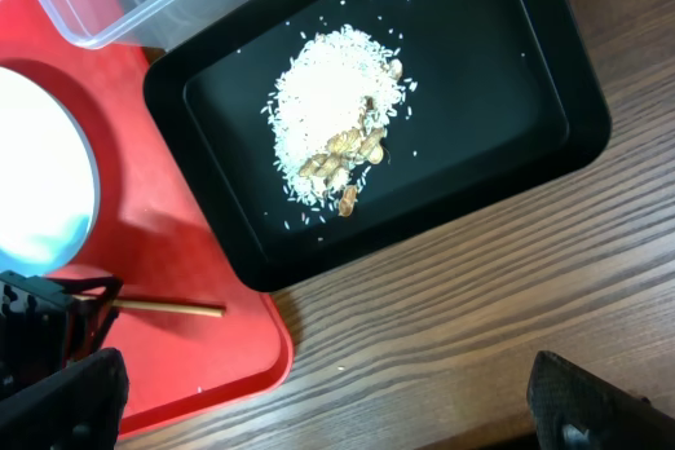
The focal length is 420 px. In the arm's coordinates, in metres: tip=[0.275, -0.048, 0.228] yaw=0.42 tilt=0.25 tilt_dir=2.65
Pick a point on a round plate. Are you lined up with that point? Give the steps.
Round plate: pixel (8, 171)
Spot straight below the gripper: (377, 193)
Error right in the picture ≈ -0.331 m
Error up in the picture ≈ 0.009 m
Picture right, in the arm's axes = (cos(yaw), sin(yaw)) = (cos(0.42), sin(0.42)) = (0.913, 0.408)
Picture up, in the arm's axes = (-sin(yaw), cos(yaw)) = (-0.408, 0.913)
Move = error right · picture right + error up · picture up = -0.331 · (0.913, 0.408) + 0.009 · (-0.408, 0.913) = (-0.306, -0.127) m
New position = tip + move = (0.275, -0.048) + (-0.306, -0.127) = (-0.031, -0.175) m
Length of the move = √((-0.306)² + (-0.127)²) = 0.331 m
Lined up (within 0.02 m)? 0.331 ≥ 0.02, so no
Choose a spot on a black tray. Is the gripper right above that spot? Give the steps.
Black tray: pixel (507, 126)
Spot straight below the gripper: (377, 193)
Error right in the picture ≈ 0.089 m
Error up in the picture ≈ 0.050 m
Picture right, in the arm's axes = (cos(yaw), sin(yaw)) = (cos(0.42), sin(0.42)) = (0.913, 0.408)
Picture up, in the arm's axes = (-sin(yaw), cos(yaw)) = (-0.408, 0.913)
Move = error right · picture right + error up · picture up = 0.089 · (0.913, 0.408) + 0.050 · (-0.408, 0.913) = (0.061, 0.082) m
New position = tip + move = (0.275, -0.048) + (0.061, 0.082) = (0.336, 0.034) m
Length of the move = √(0.061² + 0.082²) = 0.102 m
Lined up (within 0.02 m)? 0.102 ≥ 0.02, so no
